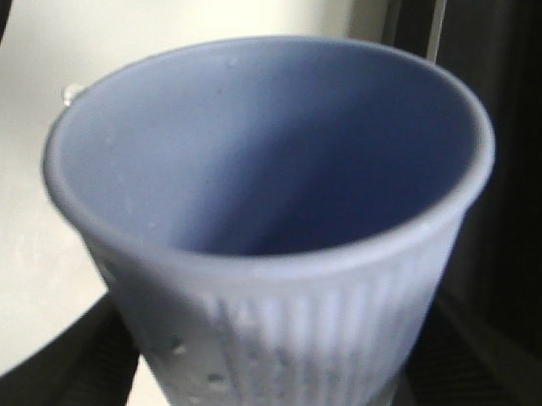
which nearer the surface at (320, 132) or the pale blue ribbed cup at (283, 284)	The pale blue ribbed cup at (283, 284)
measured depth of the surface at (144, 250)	6.7 centimeters
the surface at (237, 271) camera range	6.3 centimeters
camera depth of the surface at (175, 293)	6.8 centimeters
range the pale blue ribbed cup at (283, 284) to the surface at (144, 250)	2.0 centimeters
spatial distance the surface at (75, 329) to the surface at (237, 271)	4.5 centimeters
